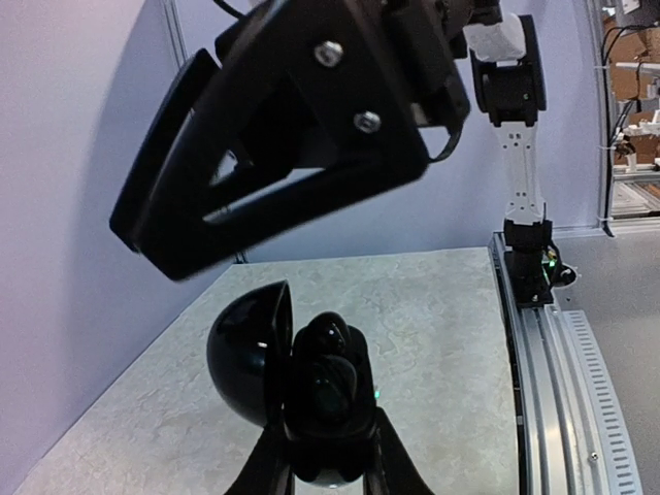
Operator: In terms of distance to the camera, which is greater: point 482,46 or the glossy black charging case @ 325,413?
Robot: Point 482,46 lies farther out.
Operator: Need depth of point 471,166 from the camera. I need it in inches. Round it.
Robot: Roughly 30 in.
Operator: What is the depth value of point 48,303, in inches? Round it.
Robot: Depth: 19 in.
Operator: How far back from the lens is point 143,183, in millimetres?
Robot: The camera is 107 mm from point 143,183.
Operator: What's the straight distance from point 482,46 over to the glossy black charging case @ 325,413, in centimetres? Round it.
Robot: Around 36 cm, point to point.
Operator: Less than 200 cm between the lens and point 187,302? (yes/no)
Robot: yes
